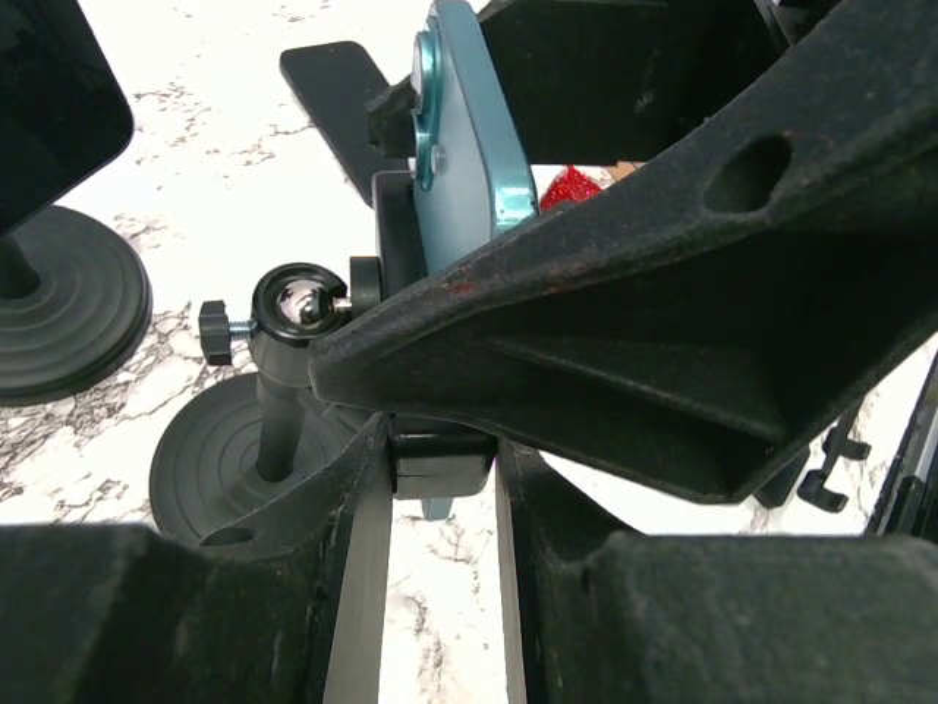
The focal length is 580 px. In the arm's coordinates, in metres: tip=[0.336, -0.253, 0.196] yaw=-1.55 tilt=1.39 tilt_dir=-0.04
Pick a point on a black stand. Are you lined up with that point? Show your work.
Black stand: at (76, 304)
Spot straight below the gripper: (448, 431)
Gap right in the picture ≈ -0.150 m
Gap up in the picture ≈ 0.107 m
Picture right, in the arm's axes = (cos(yaw), sin(yaw)) = (cos(-1.55), sin(-1.55)) = (0.021, -1.000)
Picture up, in the arm's axes = (-sin(yaw), cos(yaw)) = (1.000, 0.021)
Move = gap right × picture right + gap up × picture up = -0.150 × (0.021, -1.000) + 0.107 × (1.000, 0.021) = (0.104, 0.152) m
Target = tip + move = (0.336, -0.253) + (0.104, 0.152) = (0.440, -0.101) m
Distance to move = √(0.104² + 0.152²) = 0.184 m
Lined up (within 0.02 m)? 0.184 ≥ 0.02, so no
